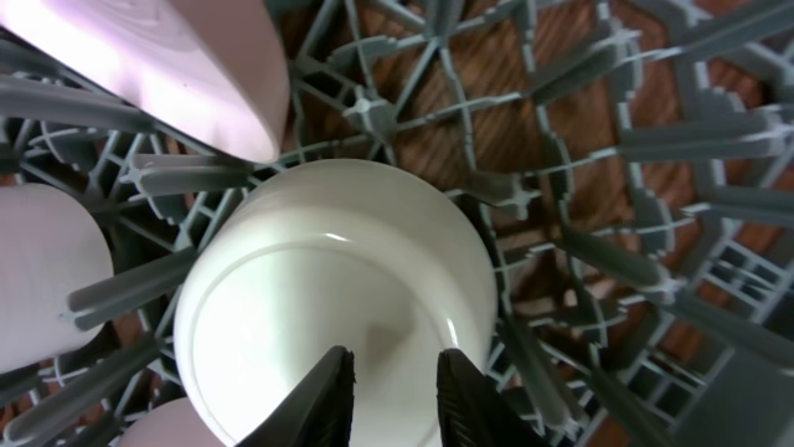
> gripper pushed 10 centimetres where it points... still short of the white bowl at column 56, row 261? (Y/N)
N
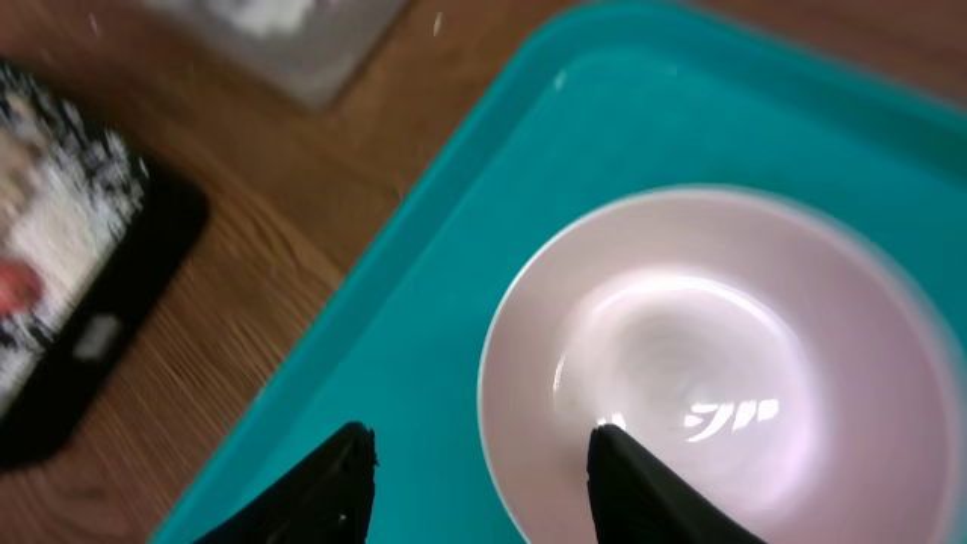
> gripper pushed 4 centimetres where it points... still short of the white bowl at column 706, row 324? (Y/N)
Y
